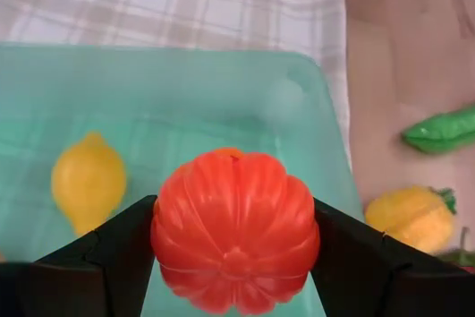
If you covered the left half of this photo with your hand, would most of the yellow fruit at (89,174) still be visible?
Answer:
no
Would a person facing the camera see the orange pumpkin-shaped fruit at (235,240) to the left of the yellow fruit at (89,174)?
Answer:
yes
